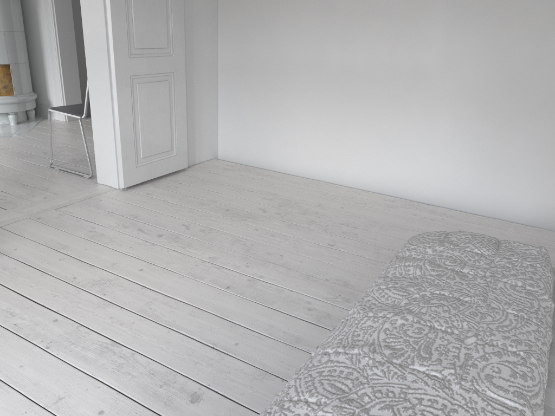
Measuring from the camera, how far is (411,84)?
3.24m

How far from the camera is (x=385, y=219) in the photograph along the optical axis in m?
3.05

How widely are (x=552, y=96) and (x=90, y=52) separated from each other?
9.45ft

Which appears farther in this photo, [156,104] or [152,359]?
[156,104]

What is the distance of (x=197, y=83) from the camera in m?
3.84

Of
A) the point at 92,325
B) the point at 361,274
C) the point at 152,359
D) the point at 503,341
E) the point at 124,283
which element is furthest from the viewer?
the point at 361,274

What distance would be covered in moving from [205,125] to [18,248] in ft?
6.42

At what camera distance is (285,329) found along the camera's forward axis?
1914 mm

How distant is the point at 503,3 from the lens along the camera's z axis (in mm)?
2837

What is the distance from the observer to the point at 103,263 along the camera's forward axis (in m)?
2.36

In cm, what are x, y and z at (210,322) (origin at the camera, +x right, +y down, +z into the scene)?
(-27, 47, 193)

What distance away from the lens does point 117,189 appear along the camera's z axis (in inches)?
133

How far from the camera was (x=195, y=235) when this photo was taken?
2.70 metres

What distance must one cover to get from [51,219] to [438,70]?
8.47 feet

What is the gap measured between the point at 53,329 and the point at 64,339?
9 centimetres

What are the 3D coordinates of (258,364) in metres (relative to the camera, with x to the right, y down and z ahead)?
(-0.07, 0.56, 1.71)

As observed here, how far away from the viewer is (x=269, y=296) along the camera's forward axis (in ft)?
7.00

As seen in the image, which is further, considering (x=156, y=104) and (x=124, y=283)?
(x=156, y=104)

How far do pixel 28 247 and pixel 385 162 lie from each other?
2363mm

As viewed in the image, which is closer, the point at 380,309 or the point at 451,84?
the point at 380,309

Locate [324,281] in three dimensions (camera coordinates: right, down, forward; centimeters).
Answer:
(22, 36, 228)

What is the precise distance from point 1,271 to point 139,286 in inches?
26.3

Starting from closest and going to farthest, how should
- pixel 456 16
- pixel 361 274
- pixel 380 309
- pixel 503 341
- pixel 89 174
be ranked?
pixel 503 341
pixel 380 309
pixel 361 274
pixel 456 16
pixel 89 174
